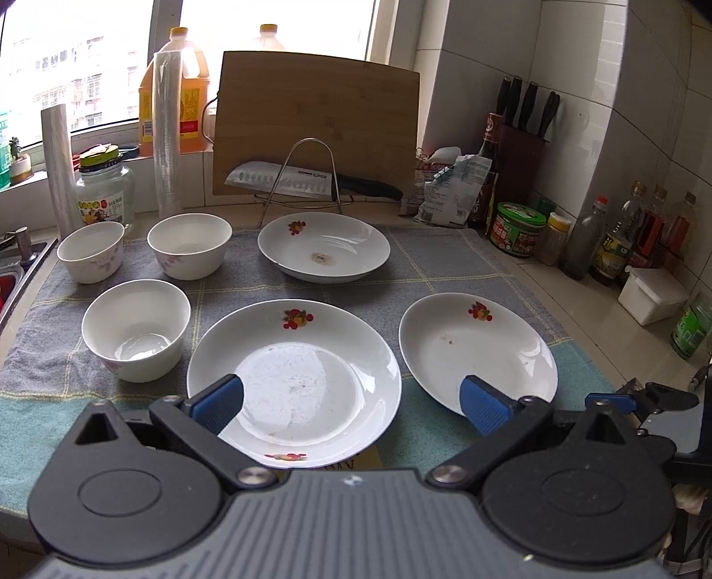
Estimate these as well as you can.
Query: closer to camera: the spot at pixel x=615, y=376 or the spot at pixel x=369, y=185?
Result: The spot at pixel x=615, y=376.
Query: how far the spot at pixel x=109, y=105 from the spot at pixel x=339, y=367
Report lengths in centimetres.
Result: 73.0 cm.
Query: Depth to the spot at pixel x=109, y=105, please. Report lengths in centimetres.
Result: 48.3 cm.
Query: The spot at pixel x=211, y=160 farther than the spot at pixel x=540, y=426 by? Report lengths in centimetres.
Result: 44.5 cm.
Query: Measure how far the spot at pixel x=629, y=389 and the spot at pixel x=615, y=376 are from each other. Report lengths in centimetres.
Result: 3.4 cm.
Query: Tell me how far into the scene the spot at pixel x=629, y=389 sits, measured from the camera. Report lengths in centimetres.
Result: 34.4 cm.
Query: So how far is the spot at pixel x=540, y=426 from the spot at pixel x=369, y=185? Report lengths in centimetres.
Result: 51.2 cm.
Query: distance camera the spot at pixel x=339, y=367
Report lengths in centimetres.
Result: 31.3 cm.
